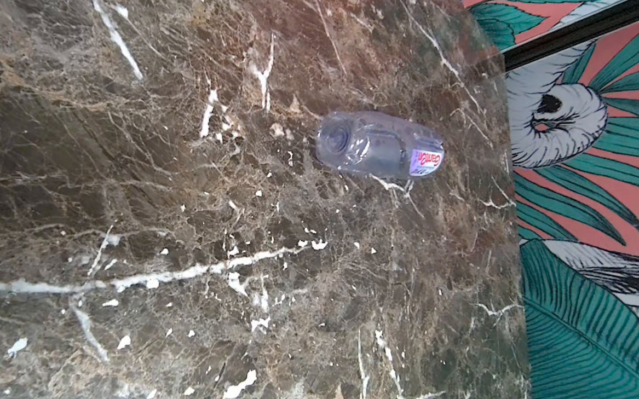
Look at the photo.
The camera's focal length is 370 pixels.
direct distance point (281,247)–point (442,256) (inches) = 12
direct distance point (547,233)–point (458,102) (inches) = 13
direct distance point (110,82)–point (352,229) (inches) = 10
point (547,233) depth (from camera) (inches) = 32
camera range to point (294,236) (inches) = 12
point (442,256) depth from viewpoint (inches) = 21
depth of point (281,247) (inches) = 12
